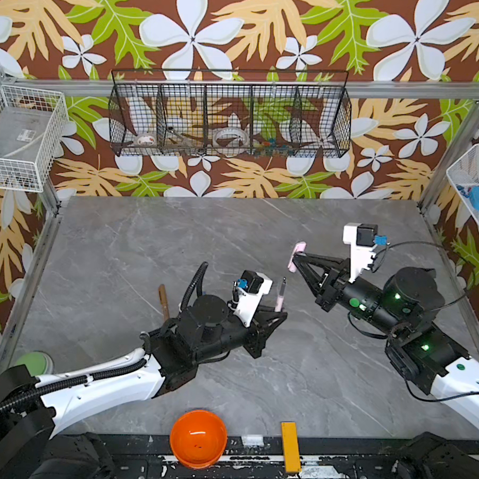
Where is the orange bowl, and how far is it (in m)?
(198, 438), 0.788 m
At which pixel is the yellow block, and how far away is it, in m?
(290, 437), 0.799 m
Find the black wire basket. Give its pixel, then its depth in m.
(162, 112), 0.984 m
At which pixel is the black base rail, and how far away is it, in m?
(246, 465), 0.777 m
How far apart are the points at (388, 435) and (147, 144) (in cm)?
85.4
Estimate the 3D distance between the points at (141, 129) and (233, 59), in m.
0.294
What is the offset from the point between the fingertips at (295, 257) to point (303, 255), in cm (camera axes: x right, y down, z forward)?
1.3, -0.3, -0.5
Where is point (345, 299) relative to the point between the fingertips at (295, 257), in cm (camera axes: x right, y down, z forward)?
6.8, 6.6, -6.3
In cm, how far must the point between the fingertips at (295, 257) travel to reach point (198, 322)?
22.0
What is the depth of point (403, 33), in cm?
85.9
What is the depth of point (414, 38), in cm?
87.3
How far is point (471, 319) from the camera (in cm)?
102.8
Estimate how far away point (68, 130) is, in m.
1.082
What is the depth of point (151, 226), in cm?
118.2
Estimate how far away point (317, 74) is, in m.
0.936
